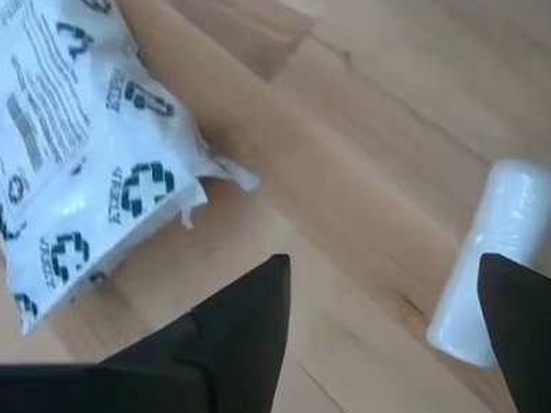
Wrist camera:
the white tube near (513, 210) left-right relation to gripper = right
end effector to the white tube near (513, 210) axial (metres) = 0.056
